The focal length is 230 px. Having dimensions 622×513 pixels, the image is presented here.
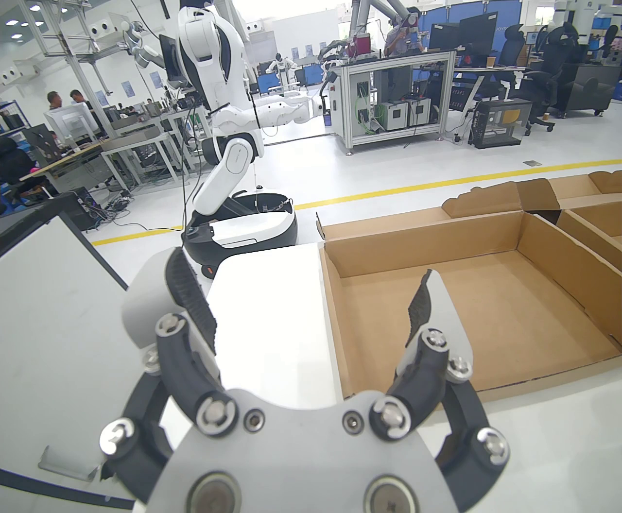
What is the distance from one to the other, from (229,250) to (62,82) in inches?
183.49

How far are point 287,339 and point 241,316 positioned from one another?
88 millimetres

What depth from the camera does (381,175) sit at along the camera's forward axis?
2319 mm

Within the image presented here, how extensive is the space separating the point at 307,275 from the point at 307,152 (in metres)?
3.16

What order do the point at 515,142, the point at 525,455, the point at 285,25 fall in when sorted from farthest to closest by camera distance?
the point at 285,25
the point at 515,142
the point at 525,455

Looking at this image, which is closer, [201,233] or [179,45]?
[179,45]

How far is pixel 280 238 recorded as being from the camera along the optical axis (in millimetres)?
1392

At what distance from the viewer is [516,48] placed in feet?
9.01

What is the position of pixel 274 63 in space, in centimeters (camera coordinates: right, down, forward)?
(-53.7, -361.1, 413.4)

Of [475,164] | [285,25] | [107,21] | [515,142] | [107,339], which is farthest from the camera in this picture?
[285,25]

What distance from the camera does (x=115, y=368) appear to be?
1.434 feet

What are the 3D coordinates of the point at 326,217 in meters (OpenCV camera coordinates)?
(0.194, -0.344, 1.920)

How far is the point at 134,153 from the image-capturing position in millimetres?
3355

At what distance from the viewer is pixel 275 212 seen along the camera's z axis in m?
1.44

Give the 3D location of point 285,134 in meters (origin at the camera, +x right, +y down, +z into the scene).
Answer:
(-0.300, -2.168, 3.978)

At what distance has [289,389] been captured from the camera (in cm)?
27.2

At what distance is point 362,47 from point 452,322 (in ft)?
11.19

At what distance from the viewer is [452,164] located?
2.24 meters

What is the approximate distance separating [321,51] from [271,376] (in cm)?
461.4

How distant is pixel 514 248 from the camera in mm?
356

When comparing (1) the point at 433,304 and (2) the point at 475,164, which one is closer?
(1) the point at 433,304

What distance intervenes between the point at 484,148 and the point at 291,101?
8.342ft

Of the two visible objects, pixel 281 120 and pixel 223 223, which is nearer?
pixel 281 120
